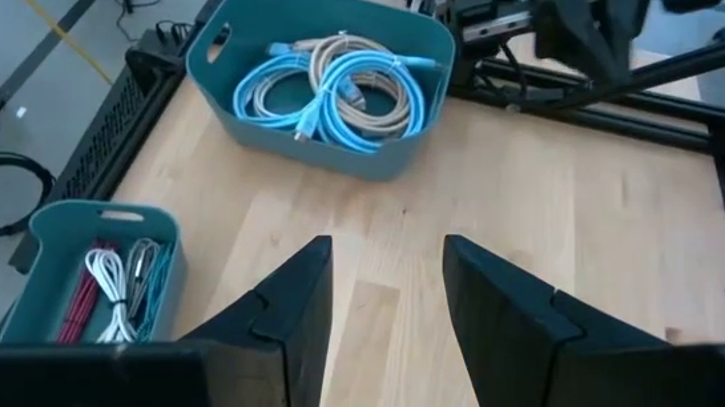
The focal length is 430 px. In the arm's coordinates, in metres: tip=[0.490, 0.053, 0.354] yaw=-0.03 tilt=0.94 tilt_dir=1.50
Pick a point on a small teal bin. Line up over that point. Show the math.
Small teal bin: at (72, 222)
Where the gripper would land: (336, 404)
Gap right in the picture: about -0.267 m
Gap up in the picture: about 0.150 m
Picture right, in the arm's axes = (cos(yaw), sin(yaw)) = (cos(-0.03), sin(-0.03)) = (1.000, -0.030)
Picture up, in the arm's axes = (-sin(yaw), cos(yaw)) = (0.030, 1.000)
Move = gap right * picture right + gap up * picture up = -0.267 * (1.000, -0.030) + 0.150 * (0.030, 1.000) = (-0.263, 0.158) m
New position = tip + move = (0.490, 0.053) + (-0.263, 0.158) = (0.227, 0.211) m
Distance to move = sqrt((-0.263)^2 + 0.158^2) = 0.307 m
Lined up to begin with (within 0.02 m)? 0.307 >= 0.02, so no
